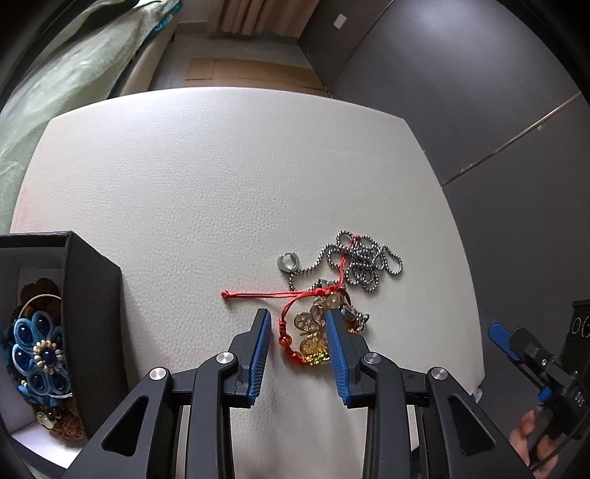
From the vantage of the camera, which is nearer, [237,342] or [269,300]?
[237,342]

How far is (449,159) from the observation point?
475 millimetres

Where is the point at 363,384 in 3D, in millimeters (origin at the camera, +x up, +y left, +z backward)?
(-45, -23, -67)

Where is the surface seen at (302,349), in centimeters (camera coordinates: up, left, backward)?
(-5.4, -0.3, -12.4)

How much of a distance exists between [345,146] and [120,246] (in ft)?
0.627

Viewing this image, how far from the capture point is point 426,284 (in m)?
0.173

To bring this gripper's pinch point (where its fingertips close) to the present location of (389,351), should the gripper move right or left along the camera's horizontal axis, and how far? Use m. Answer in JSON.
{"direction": "right", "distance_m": 0.067}

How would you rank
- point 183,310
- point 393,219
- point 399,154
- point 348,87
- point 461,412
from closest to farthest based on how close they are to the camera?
point 461,412 < point 183,310 < point 393,219 < point 399,154 < point 348,87

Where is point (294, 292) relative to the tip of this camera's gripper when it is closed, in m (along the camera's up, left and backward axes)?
(0.013, 0.001, -0.001)

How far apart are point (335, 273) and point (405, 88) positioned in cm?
75.1

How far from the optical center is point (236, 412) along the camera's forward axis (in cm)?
10.1

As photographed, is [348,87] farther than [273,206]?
Yes

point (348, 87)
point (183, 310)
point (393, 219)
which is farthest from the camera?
point (348, 87)

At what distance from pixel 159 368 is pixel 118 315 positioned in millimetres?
52

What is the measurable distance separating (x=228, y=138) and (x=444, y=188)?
59.7 centimetres

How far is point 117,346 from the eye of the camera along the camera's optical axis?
0.267 ft

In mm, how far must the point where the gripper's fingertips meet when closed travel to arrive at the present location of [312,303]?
12

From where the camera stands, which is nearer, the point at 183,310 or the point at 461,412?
the point at 461,412

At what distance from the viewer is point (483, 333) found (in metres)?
0.427

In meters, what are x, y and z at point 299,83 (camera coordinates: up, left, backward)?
(0.841, -0.016, -0.869)

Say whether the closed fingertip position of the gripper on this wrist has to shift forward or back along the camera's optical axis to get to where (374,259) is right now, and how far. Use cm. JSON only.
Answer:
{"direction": "forward", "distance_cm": 2.8}

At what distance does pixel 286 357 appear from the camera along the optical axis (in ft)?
0.395

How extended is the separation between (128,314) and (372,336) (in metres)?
0.153

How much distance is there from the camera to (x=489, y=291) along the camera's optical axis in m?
0.418

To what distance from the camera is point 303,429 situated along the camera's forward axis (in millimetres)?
108

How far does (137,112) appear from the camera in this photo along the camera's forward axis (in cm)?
12.3

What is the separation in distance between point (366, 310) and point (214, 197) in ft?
0.405
